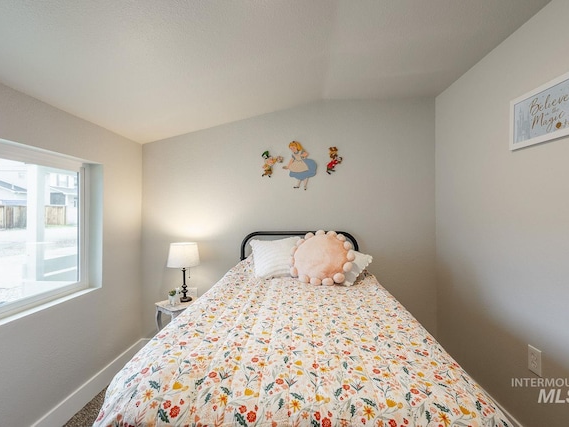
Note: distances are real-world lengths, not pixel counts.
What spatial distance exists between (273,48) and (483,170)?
1.62m

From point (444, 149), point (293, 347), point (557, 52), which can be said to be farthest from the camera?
point (444, 149)

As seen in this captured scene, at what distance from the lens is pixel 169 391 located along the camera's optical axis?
0.78 meters

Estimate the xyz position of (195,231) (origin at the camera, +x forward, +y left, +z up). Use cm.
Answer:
(262, 89, -18)

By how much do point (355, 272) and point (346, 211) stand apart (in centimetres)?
72

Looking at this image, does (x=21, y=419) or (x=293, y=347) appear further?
(x=21, y=419)

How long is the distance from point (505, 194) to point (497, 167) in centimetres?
19

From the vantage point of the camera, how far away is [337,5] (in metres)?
1.30

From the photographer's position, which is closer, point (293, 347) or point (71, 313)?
point (293, 347)

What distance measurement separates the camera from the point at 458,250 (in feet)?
6.82

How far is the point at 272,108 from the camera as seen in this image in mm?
2477

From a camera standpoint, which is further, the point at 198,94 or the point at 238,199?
the point at 238,199

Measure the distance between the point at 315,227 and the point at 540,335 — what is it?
1642 millimetres

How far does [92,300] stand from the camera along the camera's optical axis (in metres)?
2.04

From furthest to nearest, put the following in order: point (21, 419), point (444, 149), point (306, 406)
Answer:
point (444, 149), point (21, 419), point (306, 406)

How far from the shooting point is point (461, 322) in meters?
2.04

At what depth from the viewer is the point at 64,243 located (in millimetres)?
1979

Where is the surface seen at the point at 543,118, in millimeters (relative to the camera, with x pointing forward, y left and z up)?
(1309, -1332, 489)

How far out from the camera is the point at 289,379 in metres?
0.83

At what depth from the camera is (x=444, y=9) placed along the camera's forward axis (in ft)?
4.43

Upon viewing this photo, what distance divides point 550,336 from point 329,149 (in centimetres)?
195

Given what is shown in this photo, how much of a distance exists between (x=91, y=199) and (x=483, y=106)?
3054mm

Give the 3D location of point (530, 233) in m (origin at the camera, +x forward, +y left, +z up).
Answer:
(1.42, -1.37, -0.11)
